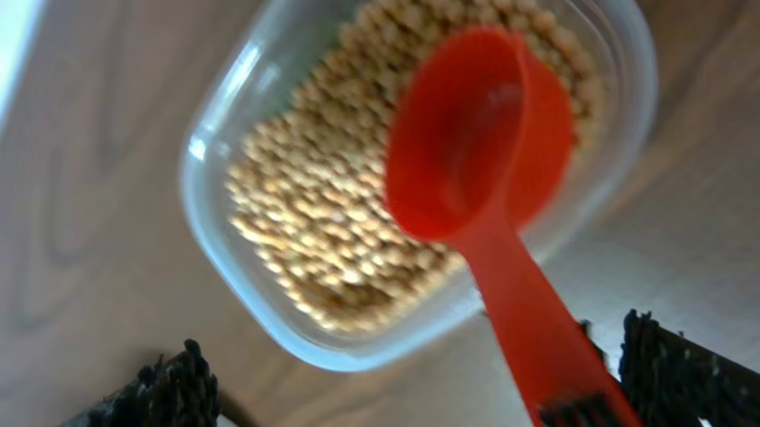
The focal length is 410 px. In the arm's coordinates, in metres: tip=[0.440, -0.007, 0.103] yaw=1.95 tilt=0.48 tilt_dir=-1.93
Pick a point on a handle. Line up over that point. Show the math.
Handle: pixel (557, 367)
Where the gripper would land: (452, 313)
Gap right in the picture ≈ 0.033 m
Gap up in the picture ≈ 0.006 m (measured parallel to the ground, though from here the point appears below the landing spot)
Picture right, in the arm's axes = (cos(yaw), sin(yaw)) = (cos(1.95), sin(1.95)) = (-0.370, 0.929)
Picture up, in the arm's axes = (-sin(yaw), cos(yaw)) = (-0.929, -0.370)
Move = gap right × picture right + gap up × picture up = 0.033 × (-0.370, 0.929) + 0.006 × (-0.929, -0.370) = (-0.018, 0.028) m
New position = tip + move = (0.440, -0.007) + (-0.018, 0.028) = (0.422, 0.021) m
Length of the move = √((-0.018)² + 0.028²) = 0.033 m
Already lined up (within 0.02 m)? 0.033 ≥ 0.02, so no
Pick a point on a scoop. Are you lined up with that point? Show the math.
Scoop: pixel (450, 142)
Where the gripper would land: (452, 313)
Gap right in the picture ≈ -0.006 m
Gap up in the picture ≈ 0.057 m
Picture right, in the arm's axes = (cos(yaw), sin(yaw)) = (cos(1.95), sin(1.95)) = (-0.370, 0.929)
Picture up, in the arm's axes = (-sin(yaw), cos(yaw)) = (-0.929, -0.370)
Move = gap right × picture right + gap up × picture up = -0.006 × (-0.370, 0.929) + 0.057 × (-0.929, -0.370) = (-0.051, -0.027) m
New position = tip + move = (0.440, -0.007) + (-0.051, -0.027) = (0.389, -0.034) m
Length of the move = √((-0.051)² + (-0.027)²) = 0.058 m
Lined up (within 0.02 m)? 0.058 ≥ 0.02, so no
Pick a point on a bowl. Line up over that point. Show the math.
Bowl: pixel (289, 37)
Where the gripper would land: (452, 313)
Gap right in the picture ≈ -0.060 m
Gap up in the picture ≈ 0.094 m
Picture right, in the arm's axes = (cos(yaw), sin(yaw)) = (cos(1.95), sin(1.95)) = (-0.370, 0.929)
Picture up, in the arm's axes = (-sin(yaw), cos(yaw)) = (-0.929, -0.370)
Move = gap right × picture right + gap up × picture up = -0.060 × (-0.370, 0.929) + 0.094 × (-0.929, -0.370) = (-0.065, -0.091) m
New position = tip + move = (0.440, -0.007) + (-0.065, -0.091) = (0.375, -0.098) m
Length of the move = √((-0.065)² + (-0.091)²) = 0.112 m
Already lined up (within 0.02 m)? 0.112 ≥ 0.02, so no
